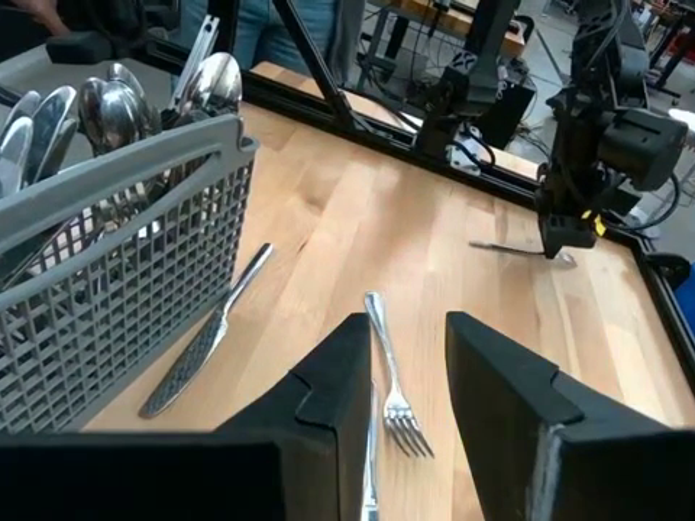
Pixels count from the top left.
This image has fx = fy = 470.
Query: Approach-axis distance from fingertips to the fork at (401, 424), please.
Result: 22.4 centimeters more.
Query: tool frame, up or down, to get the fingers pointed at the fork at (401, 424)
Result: In the gripper's own frame, the vertical direction toward the fork at (401, 424) is down.
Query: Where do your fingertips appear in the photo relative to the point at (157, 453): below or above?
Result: The fingertips appear above the point at (157, 453) in the photo.
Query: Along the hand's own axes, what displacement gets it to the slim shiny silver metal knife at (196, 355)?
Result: The slim shiny silver metal knife at (196, 355) is 14.7 centimeters left, 15.4 centimeters down and 23.5 centimeters forward.
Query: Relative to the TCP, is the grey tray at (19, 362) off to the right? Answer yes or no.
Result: No
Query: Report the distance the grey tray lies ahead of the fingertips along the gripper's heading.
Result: About 9.9 centimeters.
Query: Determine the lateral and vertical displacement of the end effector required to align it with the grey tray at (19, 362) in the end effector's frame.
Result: The alignment correction needed for the grey tray at (19, 362) in the gripper's own frame is 17.8 centimeters left and 7.2 centimeters down.
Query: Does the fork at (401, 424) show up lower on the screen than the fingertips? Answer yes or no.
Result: Yes.
